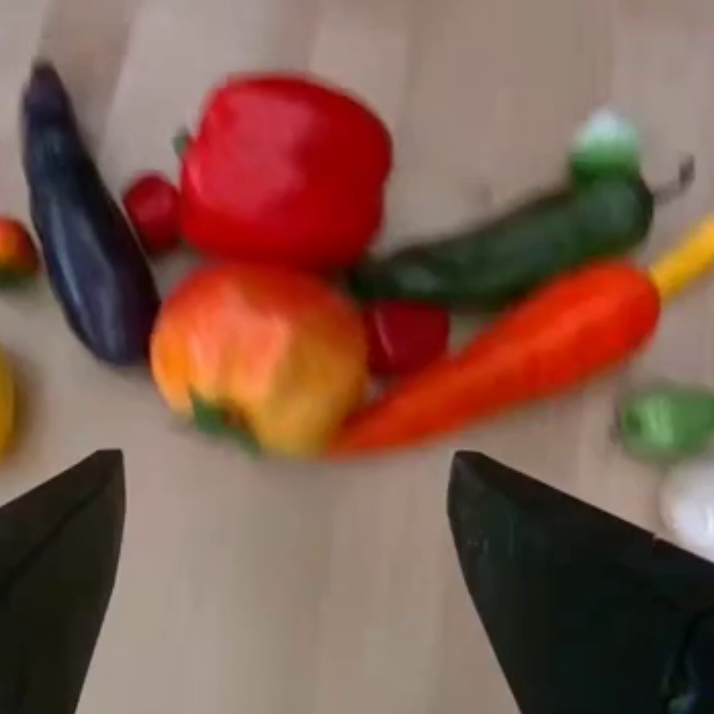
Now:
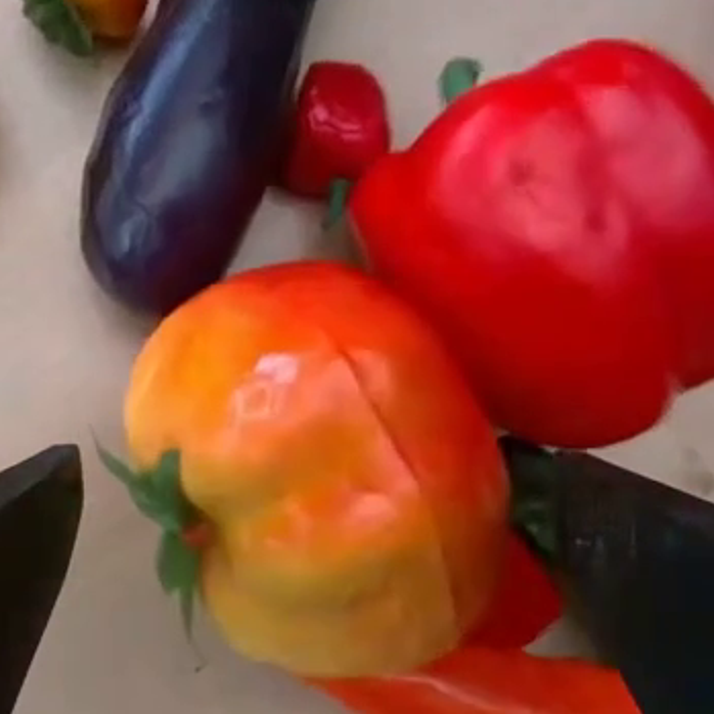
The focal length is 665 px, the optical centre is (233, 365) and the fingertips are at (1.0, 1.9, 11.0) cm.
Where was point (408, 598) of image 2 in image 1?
[316, 360]
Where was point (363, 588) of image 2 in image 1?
[294, 372]
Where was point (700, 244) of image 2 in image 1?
[323, 133]
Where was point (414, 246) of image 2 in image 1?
[219, 230]
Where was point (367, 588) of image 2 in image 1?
[295, 370]
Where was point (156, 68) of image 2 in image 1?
[58, 255]
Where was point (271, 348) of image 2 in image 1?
[188, 324]
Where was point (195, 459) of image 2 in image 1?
[201, 386]
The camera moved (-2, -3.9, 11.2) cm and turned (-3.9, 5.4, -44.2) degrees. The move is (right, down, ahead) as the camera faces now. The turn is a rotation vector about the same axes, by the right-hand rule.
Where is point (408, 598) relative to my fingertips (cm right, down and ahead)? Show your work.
In image 1: (316, 360)
Lens distortion: small
With the camera's turn undone = (316, 360) rotated by (3.9, -5.4, 44.2) degrees = (256, 355)
Shift in y = 355 - 598 = -243 px
Pixels from centre = 355 - 365 = -10 px
Depth = (focal length × move down - pixels from centre × move ahead) / shift = (665 × (-3.9) - (-10) × 11.2) / (-243) = (-2593.5 - (-112)) / (-243) = -2481.5 / (-243) = 10.2 cm
Right of the camera = (x - centre x) × depth / focal length = (408 - 233) × 10.2 / 665 = 2.7 cm
Down from the camera = (y - centre y) × depth / focal length = (598 - 365) × 10.2 / 665 = 3.6 cm
From the fingertips = (right, down, depth) - fingertips = (2.7, 3.6, 10.2) - (1.0, 1.9, 11.0) = (1.7, 1.7, -0.8) cm
Between the fingers? maybe
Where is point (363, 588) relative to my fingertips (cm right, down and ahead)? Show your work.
In image 1: (294, 372)
Lens distortion: small
With the camera's turn undone = (294, 372) rotated by (3.9, -5.4, 44.2) degrees = (232, 349)
Shift in y = 349 - 588 = -239 px
Pixels from centre = 349 - 365 = -16 px
Depth = (focal length × move down - pixels from centre × move ahead) / shift = (665 × (-3.9) - (-16) × 11.2) / (-239) = (-2593.5 - (-179.2)) / (-239) = -2414.3 / (-239) = 10.1 cm
Right of the camera = (x - centre x) × depth / focal length = (363 - 233) × 10.1 / 665 = 2.0 cm
Down from the camera = (y - centre y) × depth / focal length = (588 - 365) × 10.1 / 665 = 3.4 cm
From the fingertips = (right, down, depth) - fingertips = (2.0, 3.4, 10.1) - (1.0, 1.9, 11.0) = (1.0, 1.5, -0.9) cm
Between the fingers? maybe
